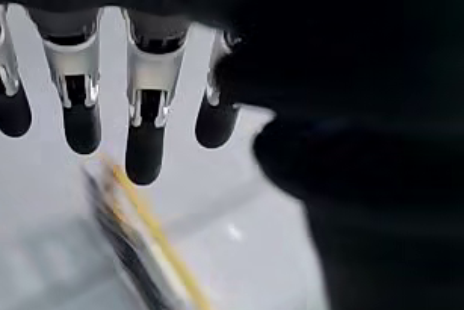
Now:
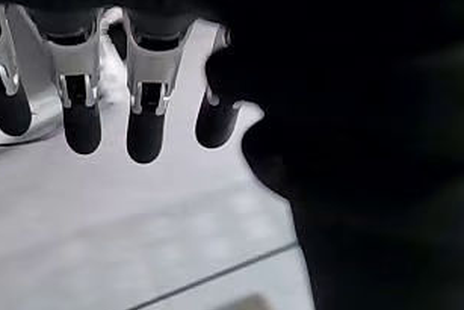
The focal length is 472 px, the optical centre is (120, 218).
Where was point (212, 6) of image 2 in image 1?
on the gripper
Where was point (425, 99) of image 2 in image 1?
on the gripper
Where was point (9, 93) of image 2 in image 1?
on the gripper
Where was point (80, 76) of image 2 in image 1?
on the gripper
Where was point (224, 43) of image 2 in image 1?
on the gripper
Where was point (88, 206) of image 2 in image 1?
out of view
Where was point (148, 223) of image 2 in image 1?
out of view
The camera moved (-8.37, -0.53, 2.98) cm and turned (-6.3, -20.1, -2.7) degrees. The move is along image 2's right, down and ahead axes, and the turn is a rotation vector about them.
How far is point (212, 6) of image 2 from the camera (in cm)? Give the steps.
Match in image 1: it moves with the camera, so can't triangulate
Depth ≈ 6.5 cm
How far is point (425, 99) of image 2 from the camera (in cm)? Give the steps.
Match in image 1: it moves with the camera, so can't triangulate
Depth ≈ 5.4 cm
